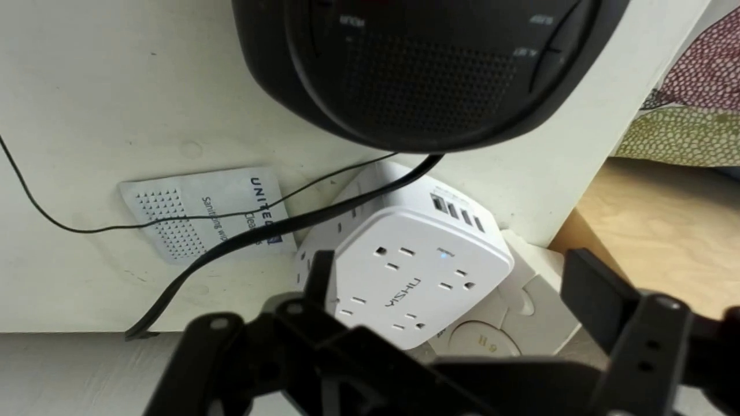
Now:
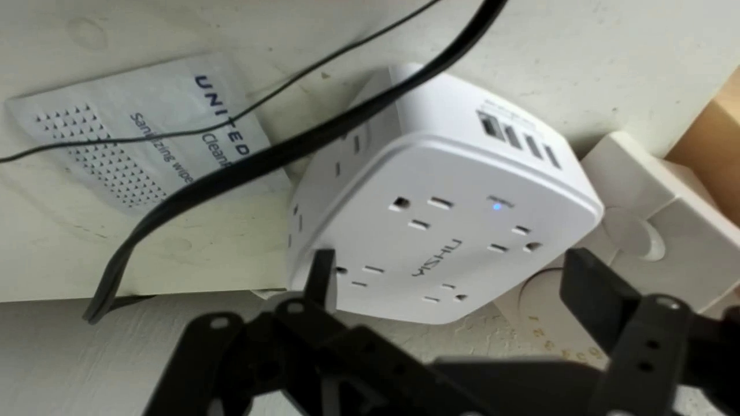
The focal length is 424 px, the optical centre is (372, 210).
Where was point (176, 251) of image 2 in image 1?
[195, 295]
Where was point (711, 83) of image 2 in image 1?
[567, 203]
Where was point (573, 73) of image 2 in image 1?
[484, 192]
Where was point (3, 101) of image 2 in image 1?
[117, 183]
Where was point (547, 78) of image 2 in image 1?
[468, 193]
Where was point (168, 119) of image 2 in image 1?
[226, 202]
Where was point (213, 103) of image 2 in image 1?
[258, 193]
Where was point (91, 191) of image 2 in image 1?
[150, 245]
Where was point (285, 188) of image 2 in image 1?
[292, 251]
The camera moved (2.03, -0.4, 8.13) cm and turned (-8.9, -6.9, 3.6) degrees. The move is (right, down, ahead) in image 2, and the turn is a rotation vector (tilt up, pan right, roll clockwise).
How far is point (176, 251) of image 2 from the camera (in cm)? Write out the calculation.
Match in image 1: (195, 295)
Lens distortion: small
Corrected for the turn = (195, 295) rotated by (8.9, 6.9, -3.6) degrees = (258, 235)
Shift in x = 258 - 176 = 82 px
Pixels from centre = 258 - 372 = -114 px
Depth = (focal length * move right - pixels from centre * move ahead) / shift = (424 * 2.03 - (-114) * 8.13) / 82 = (860.72 - (-926.82)) / 82 = 1787.54 / 82 = 21.8 cm
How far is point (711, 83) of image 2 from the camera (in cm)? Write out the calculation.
Match in image 1: (567, 203)
Lens distortion: small
Corrected for the turn = (567, 203) rotated by (8.9, 6.9, -3.6) degrees = (634, 119)
Shift in x = 634 - 711 = -77 px
Pixels from centre = 634 - 372 = 262 px
Depth = (focal length * move right - pixels from centre * move ahead) / shift = (424 * 2.03 - 262 * 8.13) / (-77) = (860.72 - 2130.06) / (-77) = -1269.34 / (-77) = 16.5 cm
